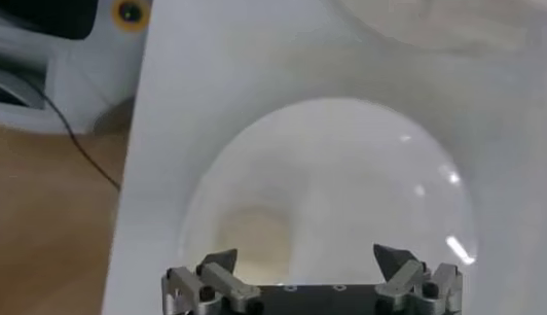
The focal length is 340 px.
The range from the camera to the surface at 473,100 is 38cm.
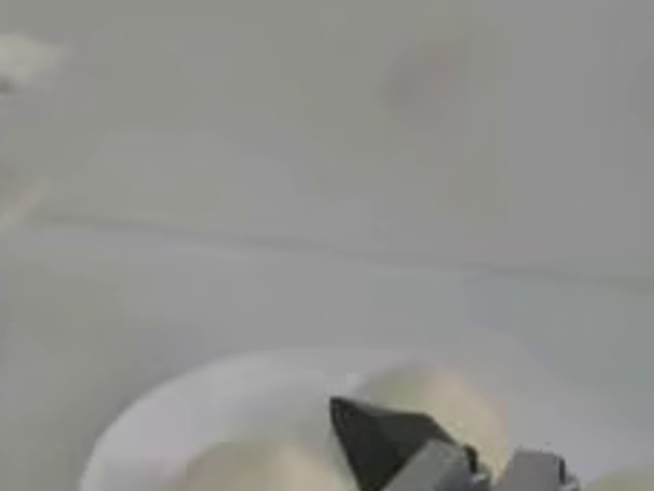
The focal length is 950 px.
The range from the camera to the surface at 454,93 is 72cm.
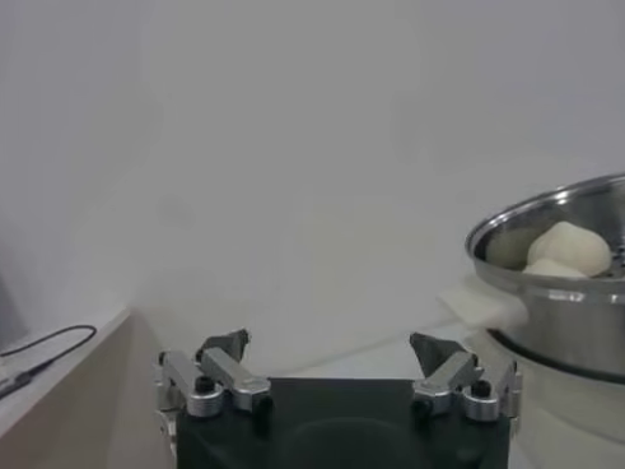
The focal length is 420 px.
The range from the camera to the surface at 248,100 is 66cm.
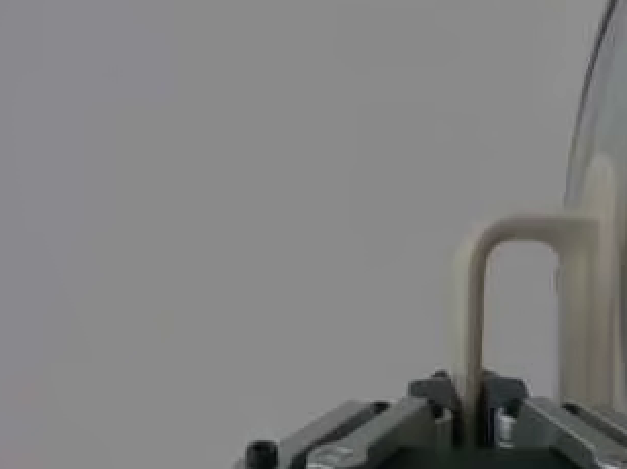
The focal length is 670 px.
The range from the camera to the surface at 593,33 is 48cm.
